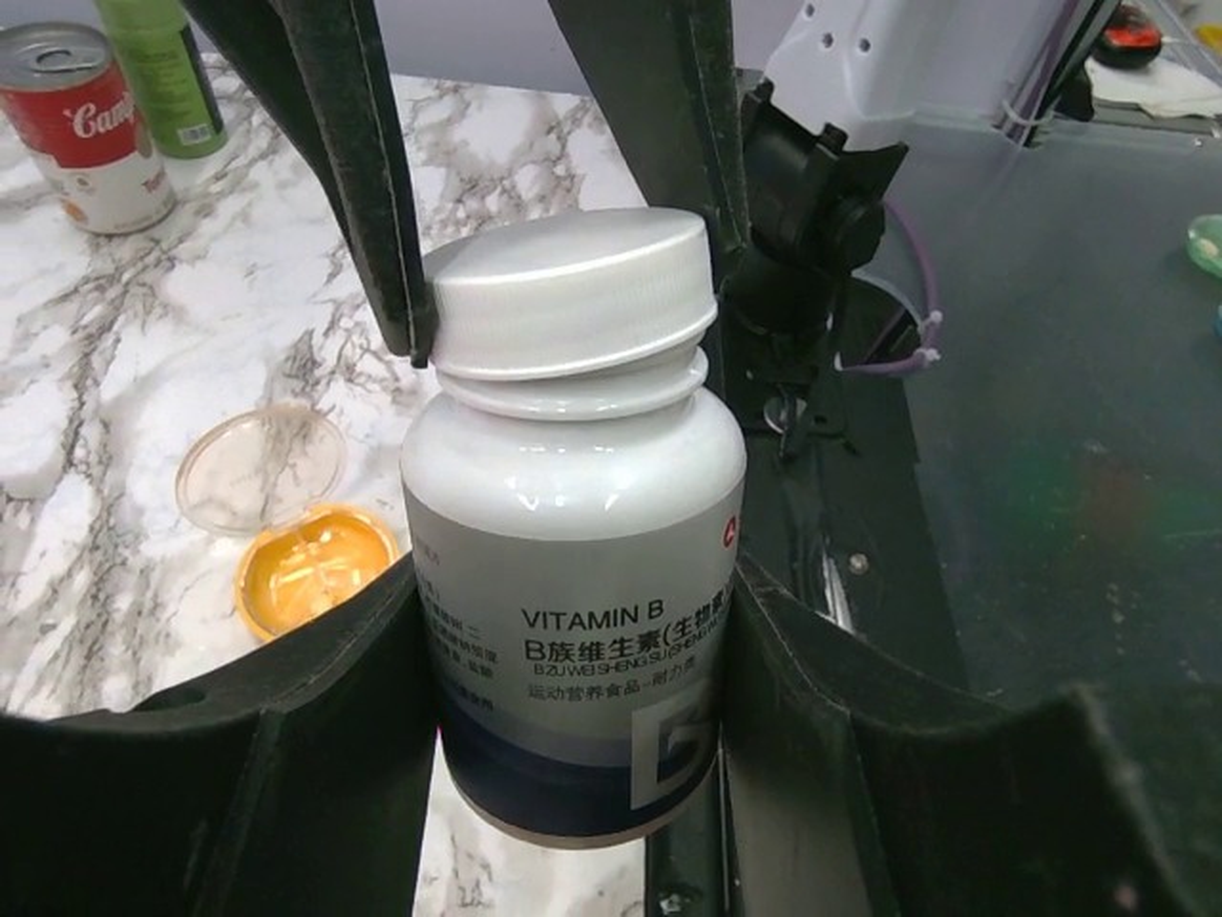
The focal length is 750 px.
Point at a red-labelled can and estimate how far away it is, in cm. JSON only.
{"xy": [65, 96], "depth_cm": 41.0}
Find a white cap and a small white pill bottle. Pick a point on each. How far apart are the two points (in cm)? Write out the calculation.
White cap: at (566, 295), depth ≈ 8.3 cm
Small white pill bottle: at (575, 463), depth ≈ 9.2 cm
Gap in the image plane ≈ 1.9 cm
Depth gap = 9.2 - 8.3 = 0.9 cm
Straight-line distance = √(gap in the image plane² + depth gap²) = √(1.9² + 0.9²) = 2.1 cm
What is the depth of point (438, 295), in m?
0.088
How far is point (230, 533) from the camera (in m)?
0.371
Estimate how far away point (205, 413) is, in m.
0.410
